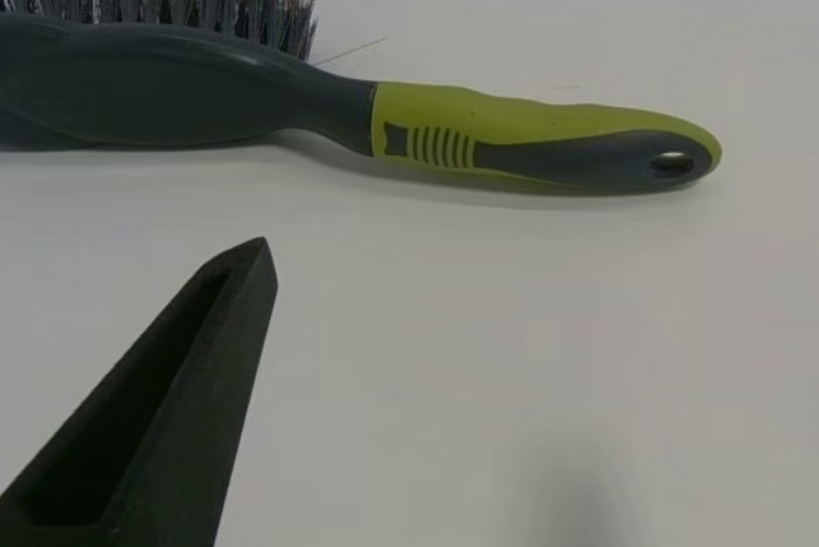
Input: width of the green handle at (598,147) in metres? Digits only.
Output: 0.026
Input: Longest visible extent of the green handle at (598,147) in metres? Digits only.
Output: 0.114
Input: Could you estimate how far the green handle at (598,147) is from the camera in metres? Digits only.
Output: 0.265
